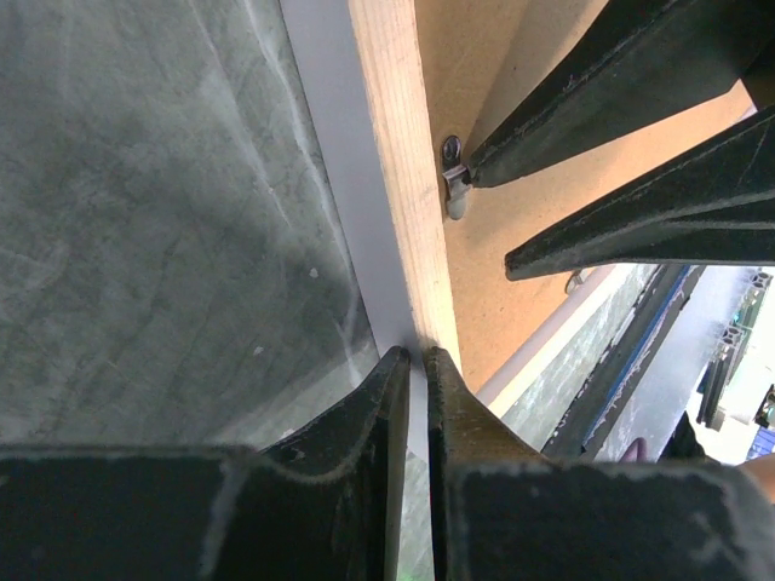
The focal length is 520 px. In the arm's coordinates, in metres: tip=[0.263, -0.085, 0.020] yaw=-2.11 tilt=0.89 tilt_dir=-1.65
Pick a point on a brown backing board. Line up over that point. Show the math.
Brown backing board: at (497, 42)
Where the gripper would land: (380, 332)
Gap right in the picture: about 0.039 m
Gap up in the picture: about 0.078 m
Picture right, in the arm's axes = (cos(yaw), sin(yaw)) = (cos(-2.11), sin(-2.11)) = (-0.513, -0.858)
Picture up, in the arm's axes = (-sin(yaw), cos(yaw)) = (0.858, -0.513)
Move = gap right * picture right + gap up * picture up = 0.039 * (-0.513, -0.858) + 0.078 * (0.858, -0.513) = (0.047, -0.073) m
New position = tip + move = (0.263, -0.085) + (0.047, -0.073) = (0.310, -0.158) m
Length of the move = sqrt(0.047^2 + (-0.073)^2) = 0.087 m
Lined up to begin with (within 0.02 m)? 0.087 >= 0.02, so no
